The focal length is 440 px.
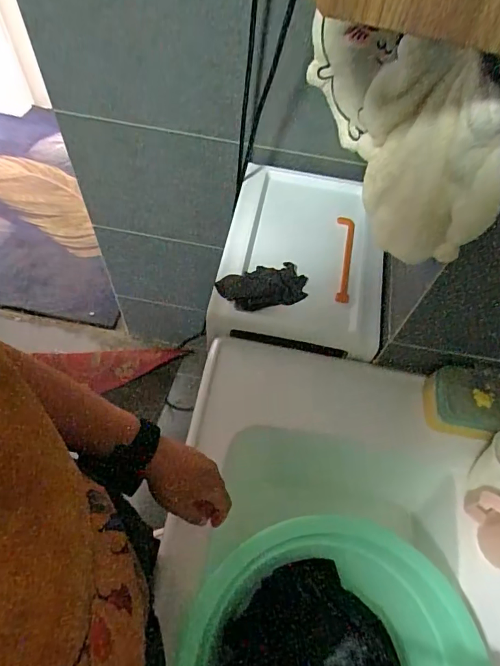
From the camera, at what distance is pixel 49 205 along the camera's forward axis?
1746mm

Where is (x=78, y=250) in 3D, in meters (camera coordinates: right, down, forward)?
(-0.653, -0.316, 1.676)

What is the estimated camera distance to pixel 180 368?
1.41 metres

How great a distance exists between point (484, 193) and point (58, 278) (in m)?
1.53

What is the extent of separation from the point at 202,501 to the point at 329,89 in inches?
20.00

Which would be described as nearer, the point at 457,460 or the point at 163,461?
the point at 163,461

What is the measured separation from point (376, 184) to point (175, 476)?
38.1 centimetres

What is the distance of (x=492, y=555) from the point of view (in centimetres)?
55.1

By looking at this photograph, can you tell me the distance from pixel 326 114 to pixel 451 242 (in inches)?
15.77

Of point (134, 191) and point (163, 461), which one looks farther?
point (134, 191)

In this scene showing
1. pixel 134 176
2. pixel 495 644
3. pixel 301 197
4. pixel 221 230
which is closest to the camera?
pixel 495 644

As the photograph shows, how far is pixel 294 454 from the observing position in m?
0.71

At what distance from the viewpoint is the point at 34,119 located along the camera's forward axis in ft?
6.27

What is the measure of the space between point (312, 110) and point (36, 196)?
141.4cm

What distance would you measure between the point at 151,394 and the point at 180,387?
9.7 cm

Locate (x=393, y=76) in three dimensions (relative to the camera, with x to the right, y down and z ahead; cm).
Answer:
(13.3, -23.9, 40.8)

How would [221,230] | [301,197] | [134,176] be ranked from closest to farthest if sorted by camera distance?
[301,197] < [134,176] < [221,230]

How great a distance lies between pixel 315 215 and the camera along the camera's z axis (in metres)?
0.76

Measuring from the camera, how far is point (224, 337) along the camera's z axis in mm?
664

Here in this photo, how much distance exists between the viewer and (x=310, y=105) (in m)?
0.69

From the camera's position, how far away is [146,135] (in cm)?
77.5

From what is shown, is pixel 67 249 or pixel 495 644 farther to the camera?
pixel 67 249

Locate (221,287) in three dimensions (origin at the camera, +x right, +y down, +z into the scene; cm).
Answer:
(-4.3, -6.9, 66.3)
